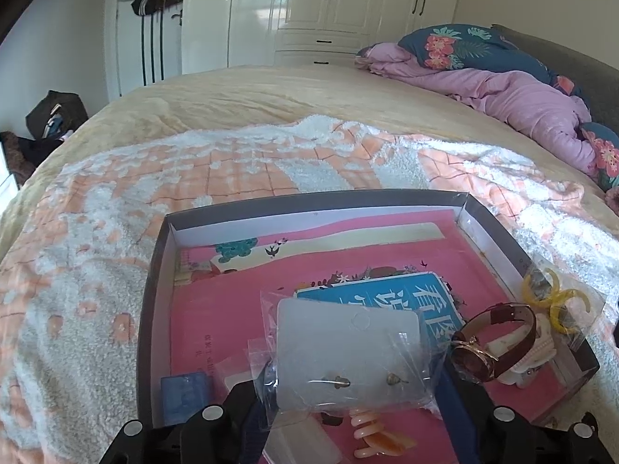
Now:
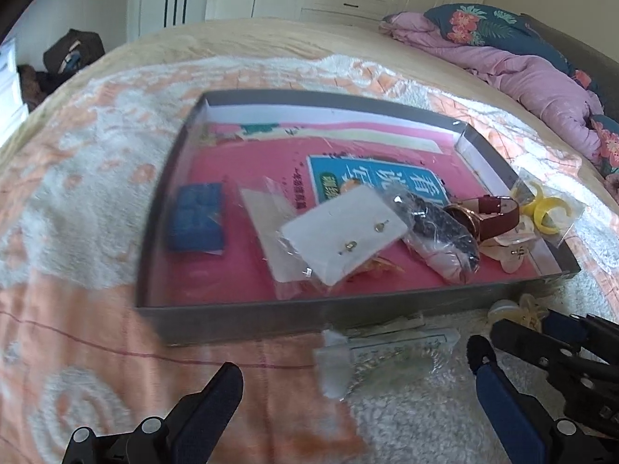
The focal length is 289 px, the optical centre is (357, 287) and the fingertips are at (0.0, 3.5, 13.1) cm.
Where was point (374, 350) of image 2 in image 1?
out of view
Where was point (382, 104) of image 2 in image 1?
[371, 194]
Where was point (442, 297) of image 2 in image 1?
out of view
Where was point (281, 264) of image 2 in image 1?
out of view
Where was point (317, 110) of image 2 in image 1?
[298, 215]
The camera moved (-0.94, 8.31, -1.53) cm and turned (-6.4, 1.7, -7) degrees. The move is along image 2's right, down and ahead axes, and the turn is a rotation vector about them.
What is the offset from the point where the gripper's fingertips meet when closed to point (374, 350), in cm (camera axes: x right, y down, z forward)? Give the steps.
Match in image 1: out of view, so can't triangulate
Depth ≈ 12.6 cm
Right of the camera = (x - centre x) * depth / focal length = (374 - 357) * 12.6 / 289 = 0.7 cm
Down from the camera = (y - centre y) * depth / focal length = (350 - 287) * 12.6 / 289 = 2.7 cm
Offset = (right, down, depth) - fingertips = (0.7, 2.7, 12.6) - (0.0, 3.5, 13.1) = (0.7, -0.8, -0.5) cm
Would closing now pinch that exact spot? yes
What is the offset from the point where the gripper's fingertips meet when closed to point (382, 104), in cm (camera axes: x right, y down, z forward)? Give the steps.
Match in image 1: (371, 194)
Lens distortion: too large to triangulate
Depth ≈ 26.4 cm
Right of the camera ≈ 2.6 cm
Down from the camera ≈ -19.6 cm
Offset = (right, down, depth) - fingertips = (2.6, -19.6, 26.4) - (0.0, 3.5, 13.1) = (2.6, -23.1, 13.3) cm
Would closing now pinch that exact spot? no
